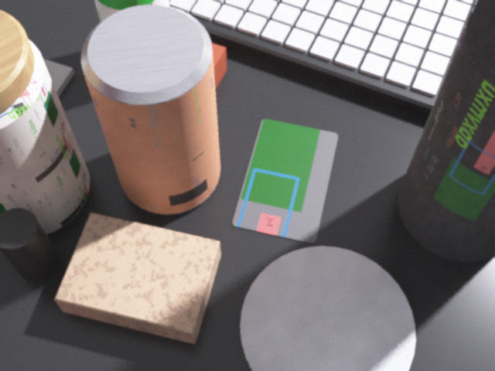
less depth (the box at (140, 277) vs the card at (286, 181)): The box
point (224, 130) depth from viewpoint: 0.444 m
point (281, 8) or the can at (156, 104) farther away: Point (281, 8)
